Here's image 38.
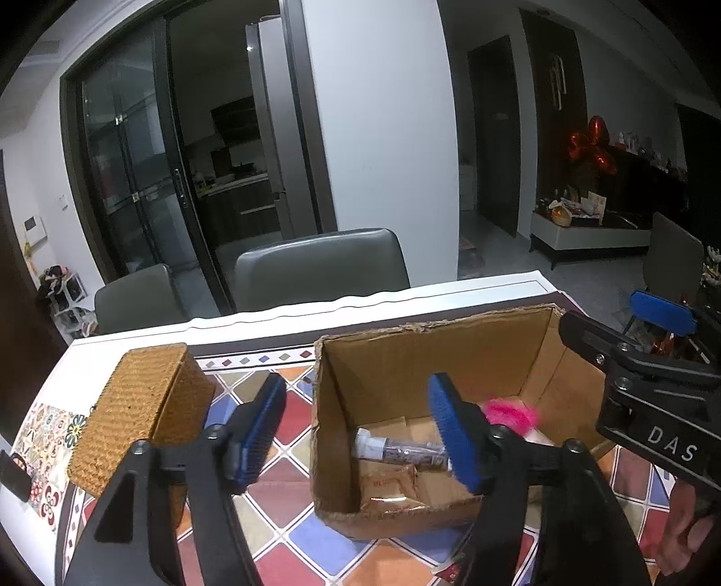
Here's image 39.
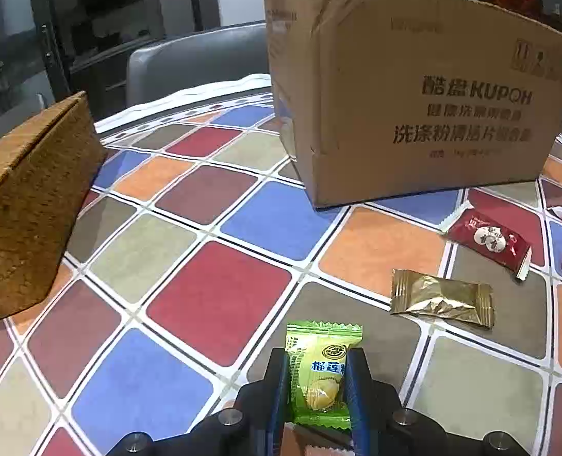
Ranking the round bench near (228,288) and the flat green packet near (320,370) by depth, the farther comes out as the round bench.
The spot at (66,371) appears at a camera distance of 0.145 meters.
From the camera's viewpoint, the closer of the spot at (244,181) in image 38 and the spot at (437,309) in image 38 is the spot at (437,309) in image 38.
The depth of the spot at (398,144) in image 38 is 1.047 meters.
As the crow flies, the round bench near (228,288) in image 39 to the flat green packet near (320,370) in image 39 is 0.088 meters.
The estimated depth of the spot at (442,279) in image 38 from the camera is 1.450 meters.
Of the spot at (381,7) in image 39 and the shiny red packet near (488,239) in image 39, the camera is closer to the spot at (381,7) in image 39.
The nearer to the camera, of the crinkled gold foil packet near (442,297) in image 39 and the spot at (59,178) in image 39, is the crinkled gold foil packet near (442,297) in image 39.
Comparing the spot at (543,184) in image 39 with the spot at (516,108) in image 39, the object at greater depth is the spot at (543,184) in image 39.
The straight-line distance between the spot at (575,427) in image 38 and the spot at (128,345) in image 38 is 0.859 meters.
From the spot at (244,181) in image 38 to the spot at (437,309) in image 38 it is 3.073 meters.
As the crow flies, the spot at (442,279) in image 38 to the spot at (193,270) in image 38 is 1.441 meters.
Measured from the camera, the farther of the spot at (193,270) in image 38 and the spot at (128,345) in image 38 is the spot at (193,270) in image 38.
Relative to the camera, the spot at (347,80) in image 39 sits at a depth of 0.156 meters.
